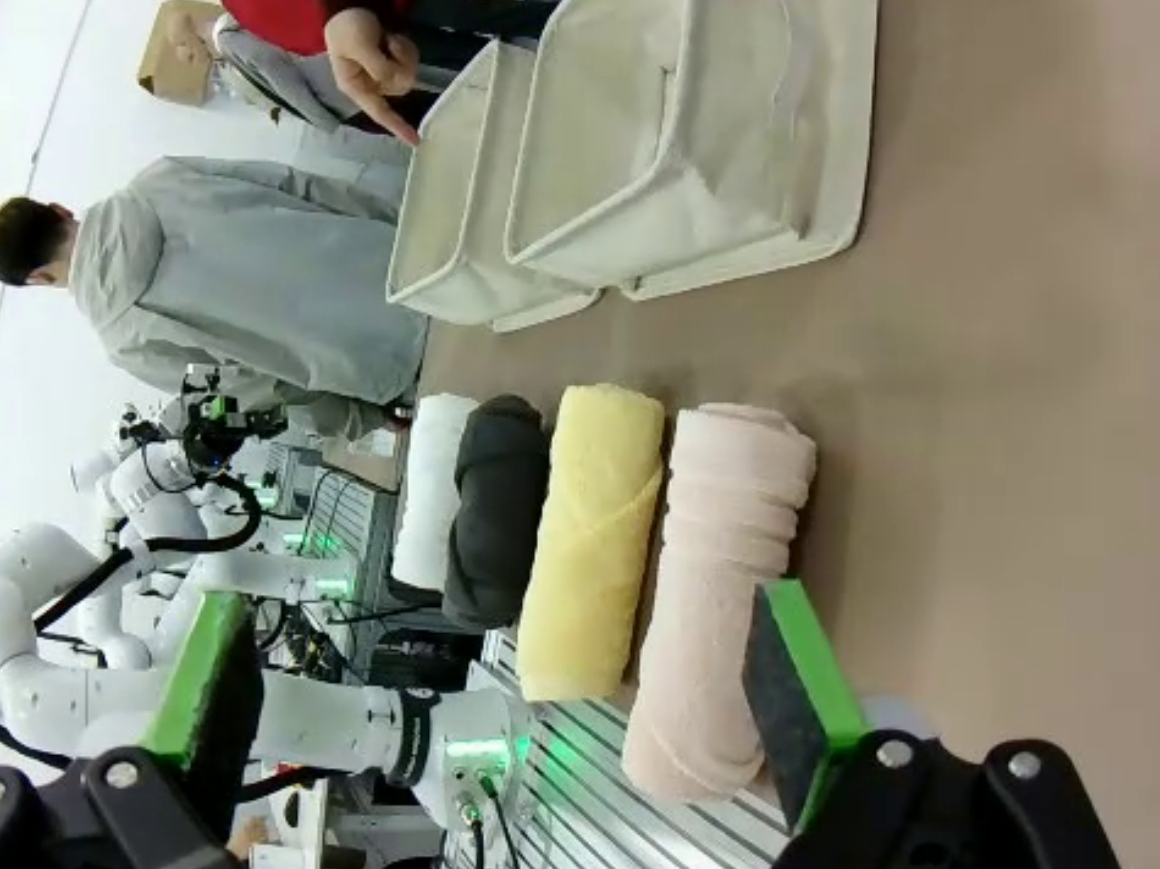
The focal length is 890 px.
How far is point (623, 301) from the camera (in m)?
0.742
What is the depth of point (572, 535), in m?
0.595
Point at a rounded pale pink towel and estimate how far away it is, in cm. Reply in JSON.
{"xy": [743, 467], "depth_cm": 44.9}
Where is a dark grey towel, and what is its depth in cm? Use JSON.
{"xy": [504, 455], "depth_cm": 78.4}
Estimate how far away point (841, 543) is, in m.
0.446
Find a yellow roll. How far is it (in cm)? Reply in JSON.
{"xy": [606, 469], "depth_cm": 59.6}
